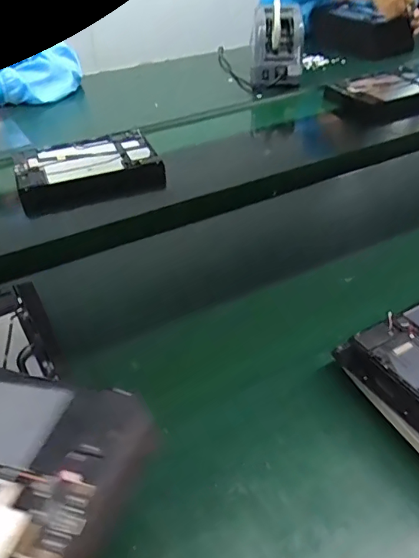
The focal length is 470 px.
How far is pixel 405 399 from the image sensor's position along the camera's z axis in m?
0.407

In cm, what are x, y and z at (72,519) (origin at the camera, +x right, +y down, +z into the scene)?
(-6.2, 10.9, 20.8)

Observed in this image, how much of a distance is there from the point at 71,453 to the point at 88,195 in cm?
63.4

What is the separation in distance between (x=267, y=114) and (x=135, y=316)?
78.3cm

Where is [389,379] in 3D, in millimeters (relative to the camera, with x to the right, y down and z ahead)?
(161, 90, 421)

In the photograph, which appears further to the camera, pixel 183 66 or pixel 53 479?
pixel 183 66

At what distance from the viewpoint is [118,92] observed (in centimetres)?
119.5

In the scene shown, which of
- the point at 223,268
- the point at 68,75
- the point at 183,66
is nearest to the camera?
the point at 223,268

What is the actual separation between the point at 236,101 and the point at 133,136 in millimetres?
389

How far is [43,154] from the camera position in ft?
2.767

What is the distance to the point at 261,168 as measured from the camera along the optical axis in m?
1.314

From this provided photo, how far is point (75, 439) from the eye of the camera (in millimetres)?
239

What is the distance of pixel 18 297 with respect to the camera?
55.4 centimetres

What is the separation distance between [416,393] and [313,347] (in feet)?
0.539

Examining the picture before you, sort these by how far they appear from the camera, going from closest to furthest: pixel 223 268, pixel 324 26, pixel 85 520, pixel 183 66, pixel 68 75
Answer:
pixel 85 520, pixel 223 268, pixel 68 75, pixel 183 66, pixel 324 26

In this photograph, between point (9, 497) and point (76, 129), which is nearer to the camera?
point (9, 497)

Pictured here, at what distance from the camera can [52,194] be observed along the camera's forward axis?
77.9 cm

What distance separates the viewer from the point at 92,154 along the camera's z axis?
822 millimetres

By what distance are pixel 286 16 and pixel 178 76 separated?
0.293 m

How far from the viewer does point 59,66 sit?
1083 millimetres

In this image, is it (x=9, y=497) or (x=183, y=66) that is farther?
(x=183, y=66)

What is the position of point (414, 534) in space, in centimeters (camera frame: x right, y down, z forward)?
(16.5, 20.6, 37.5)

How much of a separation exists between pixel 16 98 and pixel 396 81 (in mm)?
887
